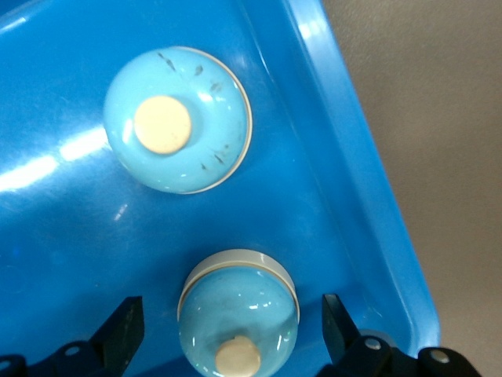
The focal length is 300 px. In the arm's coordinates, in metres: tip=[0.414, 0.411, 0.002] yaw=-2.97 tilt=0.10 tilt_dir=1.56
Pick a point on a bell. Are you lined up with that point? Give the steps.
Bell: pixel (237, 310)
Spot straight below the gripper: (232, 300)
Gap right in the image ~ 0.004 m
Gap up in the image ~ 0.013 m, after correcting for the viewing angle (in raw pixels, the point is below the landing spot)
Image right, in the arm's axes = (cos(yaw), sin(yaw)) = (cos(-2.97), sin(-2.97)) = (-0.985, -0.171)
Image up, in the arm's axes = (-sin(yaw), cos(yaw)) = (0.171, -0.985)
Move = gap right * image right + gap up * image up = 0.004 * (-0.985, -0.171) + 0.013 * (0.171, -0.985) = (-0.002, -0.013) m
Goal = tip + move = (0.414, 0.411) + (-0.002, -0.013) = (0.412, 0.398) m
Length of the move = sqrt((-0.002)**2 + (-0.013)**2) = 0.013 m
Lined up (within 0.02 m)? 0.013 < 0.02, so yes
